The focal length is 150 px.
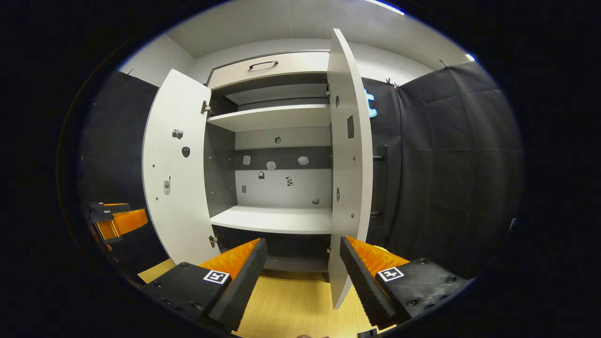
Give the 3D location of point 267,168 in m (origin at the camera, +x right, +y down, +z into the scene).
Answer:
(-0.165, -0.024, 0.720)

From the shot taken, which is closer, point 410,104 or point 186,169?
point 186,169

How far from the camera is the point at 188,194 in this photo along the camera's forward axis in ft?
1.279

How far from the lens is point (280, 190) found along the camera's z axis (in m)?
0.721

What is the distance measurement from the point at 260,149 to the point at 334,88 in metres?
0.504

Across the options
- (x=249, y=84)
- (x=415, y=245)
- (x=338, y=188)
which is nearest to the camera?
(x=338, y=188)

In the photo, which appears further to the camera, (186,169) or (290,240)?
(290,240)

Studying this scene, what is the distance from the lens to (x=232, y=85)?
461 mm

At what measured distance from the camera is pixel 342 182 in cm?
29.8

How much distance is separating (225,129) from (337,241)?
0.691 m

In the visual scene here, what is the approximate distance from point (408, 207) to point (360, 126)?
1.006 m

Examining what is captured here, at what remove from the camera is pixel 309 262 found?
485mm

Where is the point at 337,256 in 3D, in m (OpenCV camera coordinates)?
(0.086, 0.229, 0.302)

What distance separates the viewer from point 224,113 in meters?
0.600

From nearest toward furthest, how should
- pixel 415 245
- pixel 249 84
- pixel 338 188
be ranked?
pixel 338 188 → pixel 249 84 → pixel 415 245

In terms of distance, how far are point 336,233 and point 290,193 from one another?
0.400 m

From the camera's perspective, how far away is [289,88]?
57.8cm

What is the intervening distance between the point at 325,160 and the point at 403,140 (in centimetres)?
71.1

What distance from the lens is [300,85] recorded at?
545mm

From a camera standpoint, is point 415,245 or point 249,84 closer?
point 249,84

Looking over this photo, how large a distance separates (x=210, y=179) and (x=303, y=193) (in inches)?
16.82

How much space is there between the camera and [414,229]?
0.738 metres

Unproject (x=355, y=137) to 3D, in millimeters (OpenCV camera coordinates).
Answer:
(76, -55, 196)
